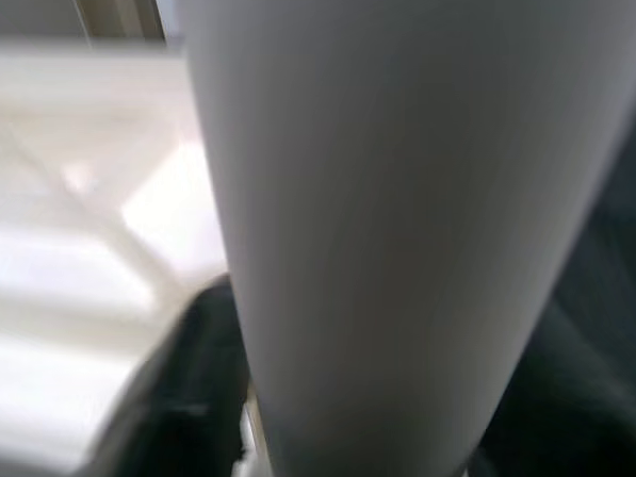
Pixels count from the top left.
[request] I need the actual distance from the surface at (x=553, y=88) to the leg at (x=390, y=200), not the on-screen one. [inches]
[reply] The distance separating the surface at (x=553, y=88) and the leg at (x=390, y=200) is roughly 0.8 in.
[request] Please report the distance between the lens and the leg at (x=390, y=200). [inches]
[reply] The photo places the leg at (x=390, y=200) at a depth of 2.0 in.
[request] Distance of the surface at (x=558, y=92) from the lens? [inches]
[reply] The estimated depth of the surface at (x=558, y=92) from the camera is 1.7 in.
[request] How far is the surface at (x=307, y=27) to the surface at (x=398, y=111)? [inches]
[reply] The vector from the surface at (x=307, y=27) to the surface at (x=398, y=111) has a length of 0.5 in.
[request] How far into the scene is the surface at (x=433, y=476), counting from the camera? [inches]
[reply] Relative to the camera, the surface at (x=433, y=476) sits at a depth of 2.4 in.
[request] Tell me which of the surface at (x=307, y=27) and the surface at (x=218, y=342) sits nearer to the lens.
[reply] Of the surface at (x=307, y=27) and the surface at (x=218, y=342), the shallower in depth is the surface at (x=307, y=27).
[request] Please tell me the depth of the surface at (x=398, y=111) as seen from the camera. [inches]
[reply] From the lens, the surface at (x=398, y=111) is about 1.7 in away.
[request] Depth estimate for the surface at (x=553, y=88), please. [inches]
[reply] The camera is separated from the surface at (x=553, y=88) by 1.7 in.
